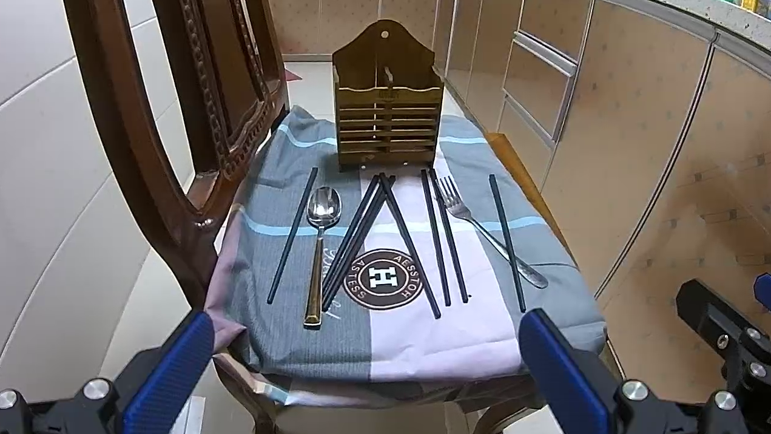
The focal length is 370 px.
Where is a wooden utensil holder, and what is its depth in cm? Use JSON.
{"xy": [386, 96], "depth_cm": 45.4}
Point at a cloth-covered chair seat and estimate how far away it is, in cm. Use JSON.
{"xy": [426, 342], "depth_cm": 30.2}
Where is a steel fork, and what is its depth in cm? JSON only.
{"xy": [477, 227], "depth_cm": 42.4}
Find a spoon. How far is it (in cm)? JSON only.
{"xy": [322, 238], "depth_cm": 40.6}
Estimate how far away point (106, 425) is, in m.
0.05
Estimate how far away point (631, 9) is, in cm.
56.7
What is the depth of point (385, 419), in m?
0.62
